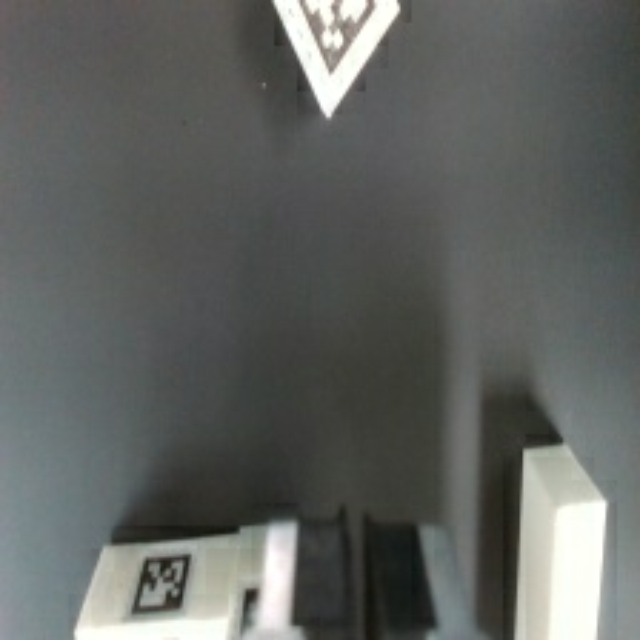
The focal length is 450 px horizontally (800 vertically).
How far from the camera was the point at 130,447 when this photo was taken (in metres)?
0.198

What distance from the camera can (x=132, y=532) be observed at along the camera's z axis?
205mm

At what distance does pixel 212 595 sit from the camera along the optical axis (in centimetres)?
18.5

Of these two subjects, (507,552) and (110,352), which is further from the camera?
(507,552)

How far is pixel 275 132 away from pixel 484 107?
8.5 centimetres

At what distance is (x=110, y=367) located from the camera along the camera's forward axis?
0.631 feet

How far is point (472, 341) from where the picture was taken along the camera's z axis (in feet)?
0.655

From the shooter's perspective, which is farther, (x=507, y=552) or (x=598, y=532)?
(x=507, y=552)

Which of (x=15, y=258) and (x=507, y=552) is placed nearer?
(x=15, y=258)

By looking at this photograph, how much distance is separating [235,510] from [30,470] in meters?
0.089

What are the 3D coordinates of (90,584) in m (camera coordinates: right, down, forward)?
(-0.107, 0.069, 0.208)

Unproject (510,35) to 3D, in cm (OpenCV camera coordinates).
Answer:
(7.4, -6.3, 18.0)

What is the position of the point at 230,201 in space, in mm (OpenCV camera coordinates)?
(-39, -26, 184)

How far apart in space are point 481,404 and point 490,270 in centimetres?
3.5

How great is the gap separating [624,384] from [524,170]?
0.077 m

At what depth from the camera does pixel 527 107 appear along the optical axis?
185 millimetres

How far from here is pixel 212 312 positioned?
191 millimetres

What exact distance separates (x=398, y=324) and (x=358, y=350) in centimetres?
1.9

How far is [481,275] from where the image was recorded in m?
0.195

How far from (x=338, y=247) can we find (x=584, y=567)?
12.4 cm

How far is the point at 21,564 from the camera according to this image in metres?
0.204
